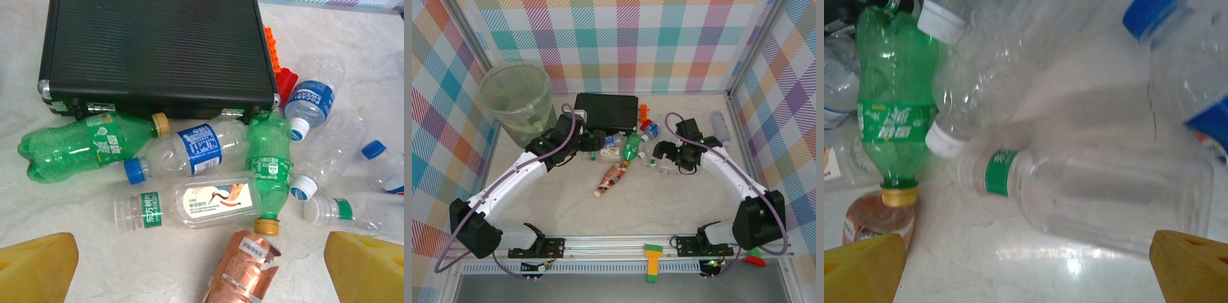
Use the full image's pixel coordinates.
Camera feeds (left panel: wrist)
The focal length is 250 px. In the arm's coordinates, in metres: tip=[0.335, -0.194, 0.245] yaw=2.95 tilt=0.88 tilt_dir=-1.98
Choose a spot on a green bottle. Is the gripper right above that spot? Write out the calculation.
Green bottle: pixel (76, 148)
Going straight down, the gripper lands at: (150, 253)
Gap right in the picture ≈ -0.089 m
Gap up in the picture ≈ 0.101 m
Picture right, in the arm's axes = (cos(yaw), sin(yaw)) = (cos(2.95), sin(2.95)) = (-0.982, 0.190)
Picture up, in the arm's axes = (-sin(yaw), cos(yaw)) = (-0.190, -0.982)
Move = gap right × picture right + gap up × picture up = -0.089 × (-0.982, 0.190) + 0.101 × (-0.190, -0.982) = (0.068, -0.116) m
Goal = tip + move = (0.335, -0.194) + (0.068, -0.116) = (0.403, -0.310) m
Distance to move = √(0.068² + (-0.116)²) = 0.134 m
Lined up (within 0.02 m)? 0.134 ≥ 0.02, so no
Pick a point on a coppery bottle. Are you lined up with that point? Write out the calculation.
Coppery bottle: pixel (243, 271)
Going straight down, the gripper lands at: (150, 253)
Gap right in the picture ≈ 0.091 m
Gap up in the picture ≈ -0.018 m
Picture right, in the arm's axes = (cos(yaw), sin(yaw)) = (cos(2.95), sin(2.95)) = (-0.982, 0.190)
Picture up, in the arm's axes = (-sin(yaw), cos(yaw)) = (-0.190, -0.982)
Move = gap right × picture right + gap up × picture up = 0.091 × (-0.982, 0.190) + (-0.018) × (-0.190, -0.982) = (-0.086, 0.035) m
Goal = tip + move = (0.335, -0.194) + (-0.086, 0.035) = (0.249, -0.159) m
Distance to move = √((-0.086)² + 0.035²) = 0.093 m
Lined up (within 0.02 m)? 0.093 ≥ 0.02, so no
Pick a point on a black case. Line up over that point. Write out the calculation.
Black case: pixel (158, 50)
Going straight down, the gripper lands at: (150, 253)
Gap right in the picture ≈ -0.013 m (measured in the arm's xy plane; from this camera angle, the point appears right of the landing spot)
Gap up in the picture ≈ 0.239 m
Picture right, in the arm's axes = (cos(yaw), sin(yaw)) = (cos(2.95), sin(2.95)) = (-0.982, 0.190)
Picture up, in the arm's axes = (-sin(yaw), cos(yaw)) = (-0.190, -0.982)
Move = gap right × picture right + gap up × picture up = -0.013 × (-0.982, 0.190) + 0.239 × (-0.190, -0.982) = (-0.033, -0.237) m
Goal = tip + move = (0.335, -0.194) + (-0.033, -0.237) = (0.302, -0.431) m
Distance to move = √((-0.033)² + (-0.237)²) = 0.239 m
Already lined up (within 0.02 m)? 0.239 ≥ 0.02, so no
